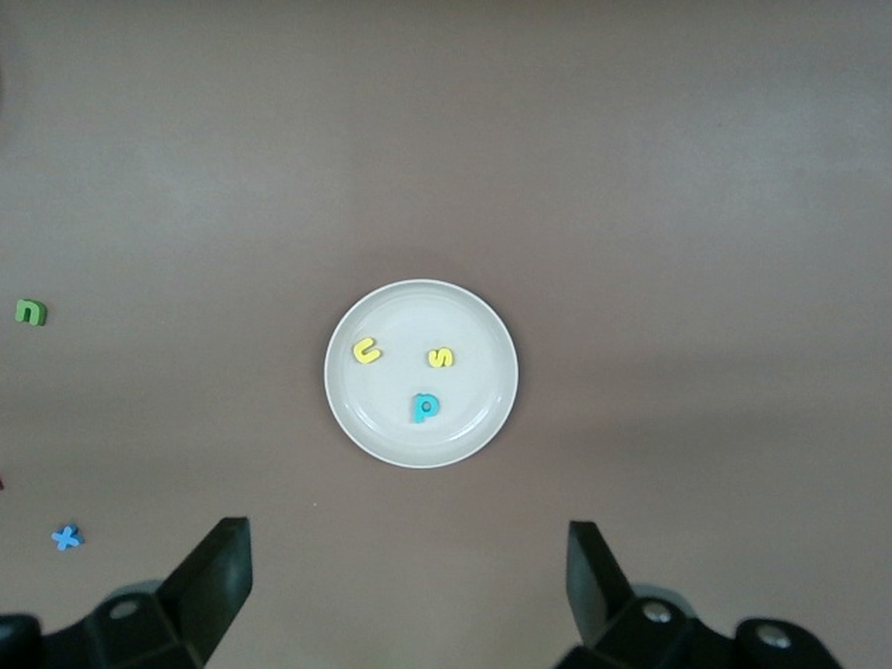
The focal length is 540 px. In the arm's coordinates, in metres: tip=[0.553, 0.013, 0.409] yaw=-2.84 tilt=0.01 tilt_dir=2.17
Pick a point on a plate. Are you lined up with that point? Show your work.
Plate: pixel (420, 356)
Spot straight below the gripper: (433, 344)
Offset right in the image ≈ -0.014 m
Offset up in the image ≈ -0.012 m
Image right, in the arm's axes = (cos(yaw), sin(yaw)) = (cos(-2.84), sin(-2.84)) = (-0.955, -0.297)
Image up, in the arm's axes = (-sin(yaw), cos(yaw)) = (0.297, -0.955)
Move = offset right × image right + offset up × image up = -0.014 × (-0.955, -0.297) + (-0.012) × (0.297, -0.955) = (0.010, 0.016) m
Target = tip + move = (0.553, 0.013) + (0.010, 0.016) = (0.563, 0.029) m
Length of the move = √(0.010² + 0.016²) = 0.019 m
Lined up (within 0.02 m)? 0.019 < 0.02, so yes
